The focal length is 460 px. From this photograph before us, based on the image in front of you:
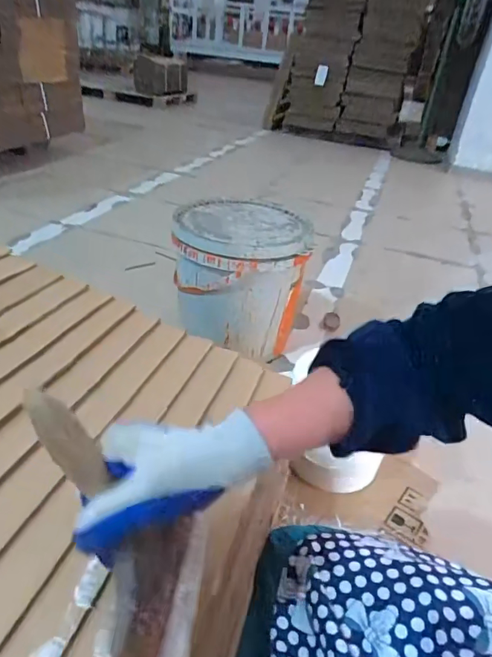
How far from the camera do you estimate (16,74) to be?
6.028ft

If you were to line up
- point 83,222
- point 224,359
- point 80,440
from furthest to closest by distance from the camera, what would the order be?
point 83,222, point 224,359, point 80,440

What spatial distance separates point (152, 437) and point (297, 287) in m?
0.82

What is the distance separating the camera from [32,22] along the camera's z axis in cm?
167.4

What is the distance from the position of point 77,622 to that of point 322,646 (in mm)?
247

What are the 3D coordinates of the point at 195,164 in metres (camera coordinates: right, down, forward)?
(-0.275, -0.892, 2.488)

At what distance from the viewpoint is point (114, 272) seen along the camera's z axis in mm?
1527

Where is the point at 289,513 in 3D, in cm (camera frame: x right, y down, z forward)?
(7.7, 32.9, 81.2)

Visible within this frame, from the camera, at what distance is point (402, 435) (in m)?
0.37

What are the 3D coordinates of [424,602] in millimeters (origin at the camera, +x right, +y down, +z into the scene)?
(174, 267, 445)

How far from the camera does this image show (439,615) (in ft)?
1.42

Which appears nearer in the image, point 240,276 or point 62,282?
point 62,282

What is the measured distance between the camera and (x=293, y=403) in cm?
34.7

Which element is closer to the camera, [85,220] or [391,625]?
[391,625]

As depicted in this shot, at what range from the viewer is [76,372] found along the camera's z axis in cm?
49.9

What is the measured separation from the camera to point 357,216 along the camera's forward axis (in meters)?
2.09

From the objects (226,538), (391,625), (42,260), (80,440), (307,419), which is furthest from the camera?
(42,260)

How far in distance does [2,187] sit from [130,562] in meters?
1.92

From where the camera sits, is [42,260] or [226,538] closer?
[226,538]

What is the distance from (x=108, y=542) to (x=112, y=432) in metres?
0.07

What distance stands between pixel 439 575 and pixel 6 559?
0.41 m

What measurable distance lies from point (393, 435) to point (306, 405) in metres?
0.08

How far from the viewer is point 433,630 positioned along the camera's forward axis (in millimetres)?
429
